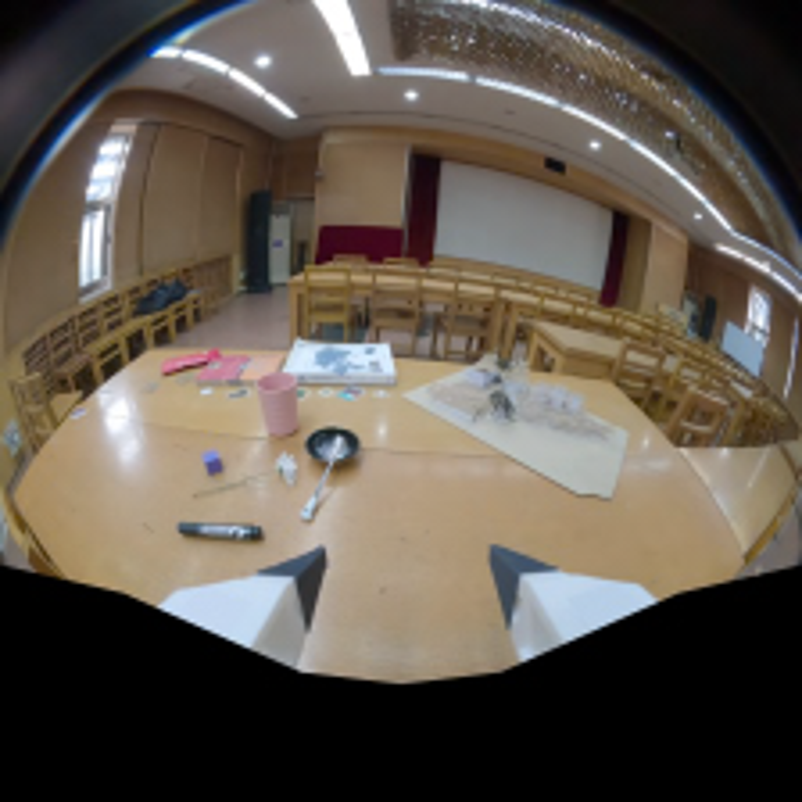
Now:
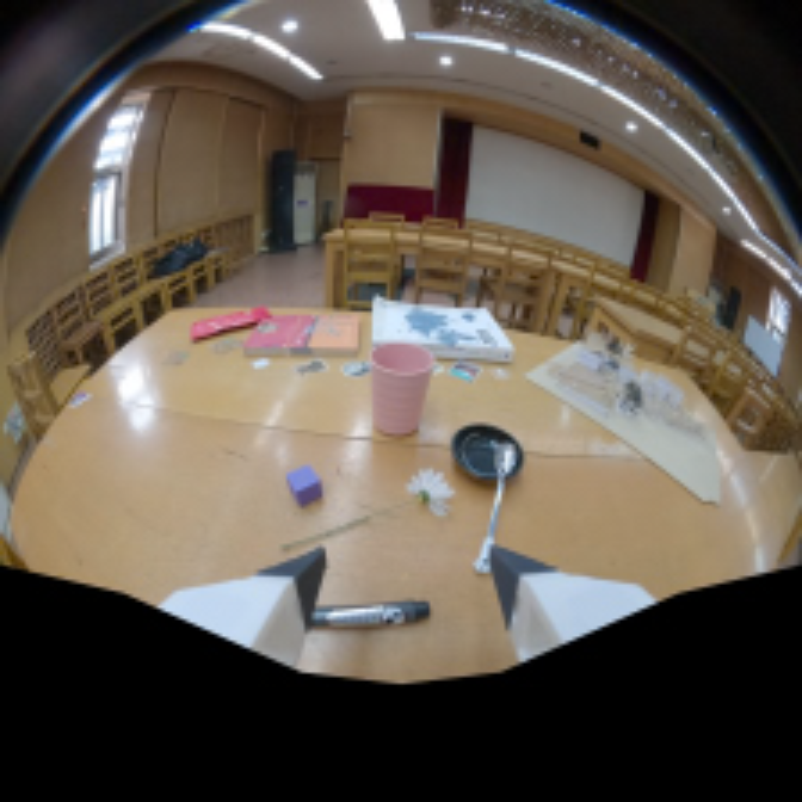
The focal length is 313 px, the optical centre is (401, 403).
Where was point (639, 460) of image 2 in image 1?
[495, 457]
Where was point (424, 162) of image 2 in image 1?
[392, 201]
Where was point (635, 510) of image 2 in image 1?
[470, 495]
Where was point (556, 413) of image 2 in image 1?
[420, 421]
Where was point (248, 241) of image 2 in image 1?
[227, 282]
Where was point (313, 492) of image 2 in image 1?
[215, 465]
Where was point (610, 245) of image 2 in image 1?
[579, 270]
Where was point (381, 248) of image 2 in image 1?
[338, 291]
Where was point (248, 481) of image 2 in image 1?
[183, 461]
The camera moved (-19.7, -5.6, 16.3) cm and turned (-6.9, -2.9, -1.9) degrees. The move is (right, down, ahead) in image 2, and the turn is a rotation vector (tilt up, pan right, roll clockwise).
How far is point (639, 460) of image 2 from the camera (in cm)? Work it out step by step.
Same point in image 1: (495, 457)
Lens distortion: too large to triangulate
Depth ≈ 40.8 cm
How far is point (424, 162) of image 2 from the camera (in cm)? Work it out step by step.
Same point in image 1: (392, 201)
Lens distortion: too large to triangulate
Depth ≈ 433.1 cm
